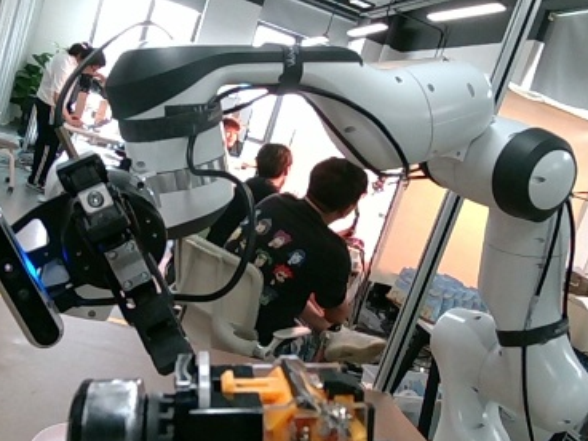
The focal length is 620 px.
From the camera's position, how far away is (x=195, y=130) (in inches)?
21.95

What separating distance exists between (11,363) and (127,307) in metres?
0.826

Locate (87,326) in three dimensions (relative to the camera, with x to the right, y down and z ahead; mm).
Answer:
(-481, 247, 1410)

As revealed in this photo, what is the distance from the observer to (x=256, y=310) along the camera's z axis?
2.185 metres

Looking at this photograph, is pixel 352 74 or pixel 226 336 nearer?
pixel 352 74

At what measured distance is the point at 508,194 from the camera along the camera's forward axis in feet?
2.330

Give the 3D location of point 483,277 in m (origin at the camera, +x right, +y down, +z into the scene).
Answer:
(0.252, 0.076, 0.837)

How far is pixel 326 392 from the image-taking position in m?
0.145

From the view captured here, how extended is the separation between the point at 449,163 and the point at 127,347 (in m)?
0.917

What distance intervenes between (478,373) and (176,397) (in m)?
0.840

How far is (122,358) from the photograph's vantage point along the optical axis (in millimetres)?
1313

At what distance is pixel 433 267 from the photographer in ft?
5.199

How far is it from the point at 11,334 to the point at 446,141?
984mm

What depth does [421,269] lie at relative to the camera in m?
1.600

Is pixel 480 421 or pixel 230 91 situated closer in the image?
pixel 230 91

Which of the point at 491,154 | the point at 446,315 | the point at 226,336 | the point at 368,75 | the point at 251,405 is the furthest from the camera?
the point at 226,336

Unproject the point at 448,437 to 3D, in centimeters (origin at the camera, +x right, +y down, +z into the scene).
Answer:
(23.2, 32.8, 93.8)

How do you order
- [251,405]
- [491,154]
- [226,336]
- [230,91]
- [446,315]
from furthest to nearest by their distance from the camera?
[226,336], [446,315], [491,154], [230,91], [251,405]

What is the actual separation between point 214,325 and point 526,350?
149.5 cm

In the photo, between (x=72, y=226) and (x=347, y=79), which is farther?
(x=347, y=79)

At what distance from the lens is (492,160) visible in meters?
0.713

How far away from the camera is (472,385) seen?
36.26 inches

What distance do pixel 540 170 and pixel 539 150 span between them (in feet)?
0.069
